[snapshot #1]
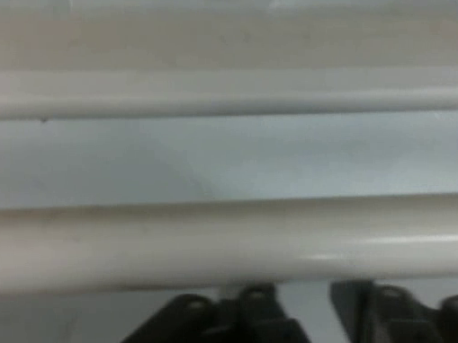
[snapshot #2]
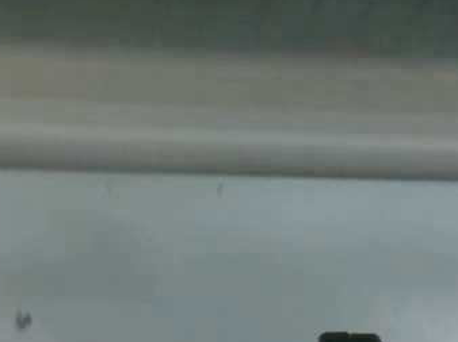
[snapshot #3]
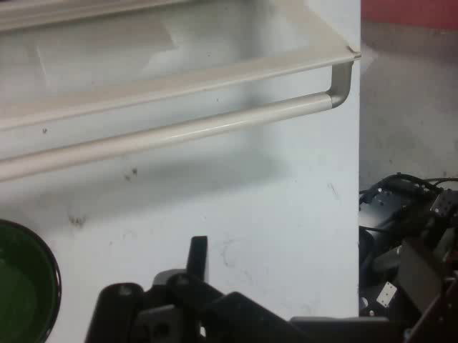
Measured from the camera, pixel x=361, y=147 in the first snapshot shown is 276 mm away.
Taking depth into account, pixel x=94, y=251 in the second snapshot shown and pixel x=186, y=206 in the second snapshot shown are 37 mm apart.
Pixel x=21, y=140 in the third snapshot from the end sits 256 mm from the camera.
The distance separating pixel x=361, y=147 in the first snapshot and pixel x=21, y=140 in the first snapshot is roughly 165 mm.
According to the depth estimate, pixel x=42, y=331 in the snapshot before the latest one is 286 mm from the camera.
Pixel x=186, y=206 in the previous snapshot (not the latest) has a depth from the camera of 295 mm.
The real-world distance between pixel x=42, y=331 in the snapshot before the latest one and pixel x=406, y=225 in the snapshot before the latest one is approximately 136 mm.
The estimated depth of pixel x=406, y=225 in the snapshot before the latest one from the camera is 298 mm.
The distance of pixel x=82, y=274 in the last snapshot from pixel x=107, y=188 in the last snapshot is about 103 mm.
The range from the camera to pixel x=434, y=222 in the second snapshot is 299 mm.
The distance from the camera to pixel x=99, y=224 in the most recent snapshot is 511 mm.
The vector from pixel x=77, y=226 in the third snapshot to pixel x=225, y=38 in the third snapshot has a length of 311 mm.
